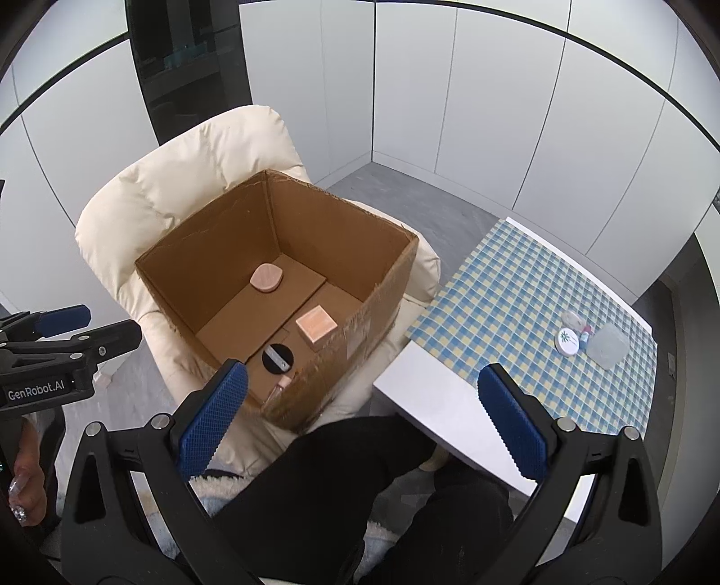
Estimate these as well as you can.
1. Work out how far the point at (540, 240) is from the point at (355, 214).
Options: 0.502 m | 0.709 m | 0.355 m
0.502 m
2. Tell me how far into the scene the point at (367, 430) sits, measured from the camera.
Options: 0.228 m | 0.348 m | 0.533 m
0.348 m
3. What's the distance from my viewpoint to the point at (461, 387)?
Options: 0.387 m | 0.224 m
0.387 m
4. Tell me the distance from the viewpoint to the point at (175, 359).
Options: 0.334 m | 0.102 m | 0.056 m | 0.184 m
0.334 m
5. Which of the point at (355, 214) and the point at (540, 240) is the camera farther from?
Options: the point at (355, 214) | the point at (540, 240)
the point at (540, 240)
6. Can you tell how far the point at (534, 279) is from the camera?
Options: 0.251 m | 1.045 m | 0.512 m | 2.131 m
0.512 m
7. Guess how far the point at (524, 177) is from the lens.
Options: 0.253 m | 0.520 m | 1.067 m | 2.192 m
1.067 m
